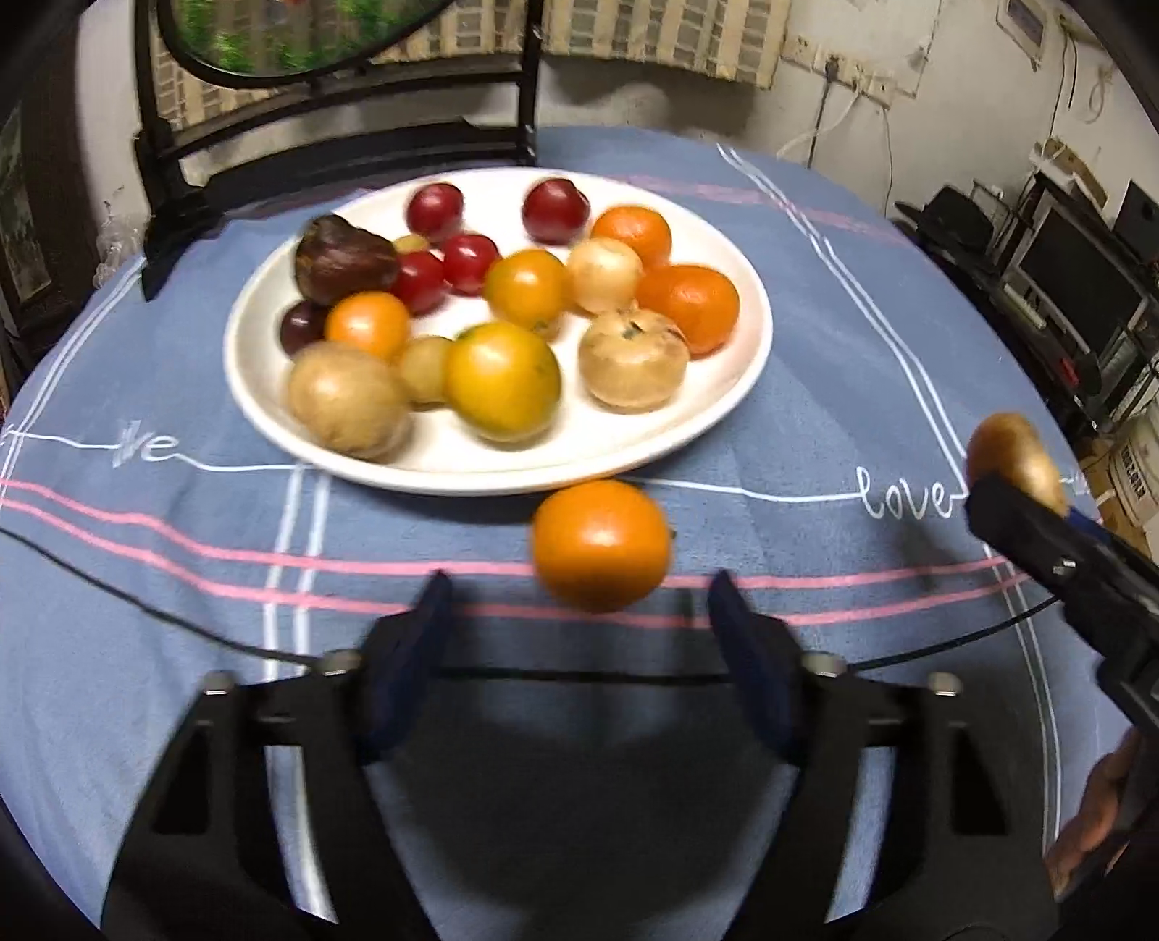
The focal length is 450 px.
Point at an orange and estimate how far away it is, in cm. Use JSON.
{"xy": [601, 541], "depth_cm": 11.1}
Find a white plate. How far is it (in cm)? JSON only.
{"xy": [589, 442], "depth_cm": 15.9}
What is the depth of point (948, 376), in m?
0.213
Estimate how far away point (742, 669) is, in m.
0.087
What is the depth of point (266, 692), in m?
0.062
